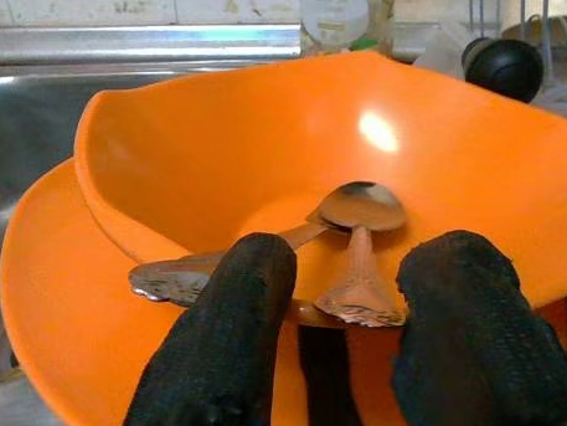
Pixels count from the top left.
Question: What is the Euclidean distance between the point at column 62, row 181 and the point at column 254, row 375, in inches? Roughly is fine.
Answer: Approximately 8 inches.

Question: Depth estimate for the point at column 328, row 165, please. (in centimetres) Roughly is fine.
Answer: It's roughly 26 centimetres from the lens.

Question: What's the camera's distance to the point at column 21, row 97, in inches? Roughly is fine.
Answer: It's roughly 20 inches from the lens.

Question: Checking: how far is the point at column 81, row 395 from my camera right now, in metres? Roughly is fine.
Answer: 0.15 metres from the camera.

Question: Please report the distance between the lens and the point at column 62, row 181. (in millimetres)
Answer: About 241 millimetres.

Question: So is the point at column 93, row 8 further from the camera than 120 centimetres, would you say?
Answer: nope

